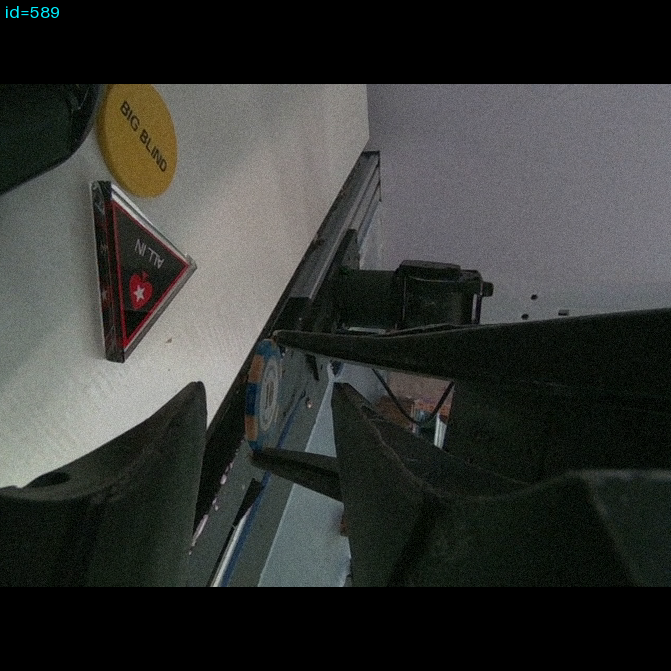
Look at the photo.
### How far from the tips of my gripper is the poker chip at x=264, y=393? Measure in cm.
Around 0.4 centimetres.

